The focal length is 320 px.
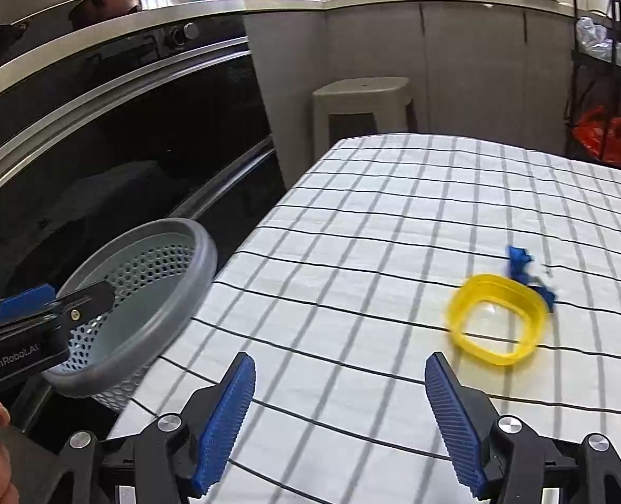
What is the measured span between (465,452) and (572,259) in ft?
0.91

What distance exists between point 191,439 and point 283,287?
0.735 feet

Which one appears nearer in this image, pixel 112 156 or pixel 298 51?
pixel 112 156

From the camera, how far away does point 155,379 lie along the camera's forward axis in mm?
235

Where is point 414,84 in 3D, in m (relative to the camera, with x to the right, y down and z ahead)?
(0.363, -0.622, 1.028)

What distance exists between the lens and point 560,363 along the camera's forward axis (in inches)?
6.53

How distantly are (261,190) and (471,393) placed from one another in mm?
830

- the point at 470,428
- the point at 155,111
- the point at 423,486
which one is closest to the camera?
the point at 470,428

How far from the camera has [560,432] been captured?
131 millimetres

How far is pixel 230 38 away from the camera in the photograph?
2.085ft

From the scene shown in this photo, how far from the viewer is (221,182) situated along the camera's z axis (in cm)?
72.6

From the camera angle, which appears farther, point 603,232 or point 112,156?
point 112,156

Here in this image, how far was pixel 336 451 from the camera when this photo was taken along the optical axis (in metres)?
0.17

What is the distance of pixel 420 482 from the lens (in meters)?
0.14

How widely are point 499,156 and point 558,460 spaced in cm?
46.4

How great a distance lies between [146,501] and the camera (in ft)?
0.15

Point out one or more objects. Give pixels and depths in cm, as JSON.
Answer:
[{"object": "black-lined check cloth", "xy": [390, 221], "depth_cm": 33.8}]

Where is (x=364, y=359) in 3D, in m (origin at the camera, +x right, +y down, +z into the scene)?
(0.037, 0.075, 0.215)
